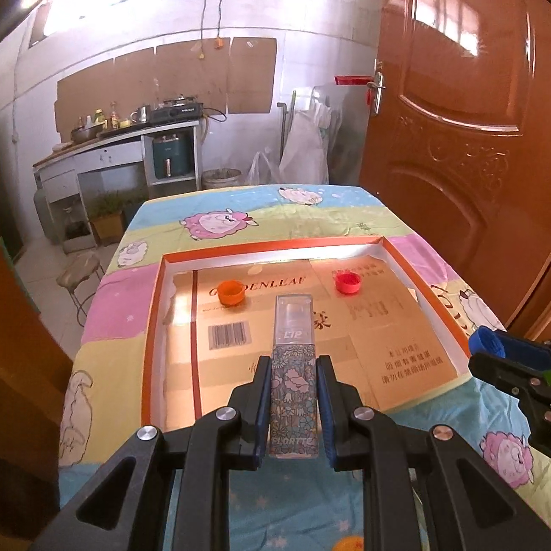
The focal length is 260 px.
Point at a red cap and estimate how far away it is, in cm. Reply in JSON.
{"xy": [349, 283], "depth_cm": 29.6}
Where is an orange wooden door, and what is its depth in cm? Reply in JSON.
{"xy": [489, 169], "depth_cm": 44.5}
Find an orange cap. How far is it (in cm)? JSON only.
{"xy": [231, 293], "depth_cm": 27.8}
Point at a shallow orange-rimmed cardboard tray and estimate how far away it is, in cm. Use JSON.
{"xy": [151, 339], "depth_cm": 20.5}
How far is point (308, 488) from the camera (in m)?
0.150
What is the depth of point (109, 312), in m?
0.249
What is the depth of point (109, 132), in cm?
99.1
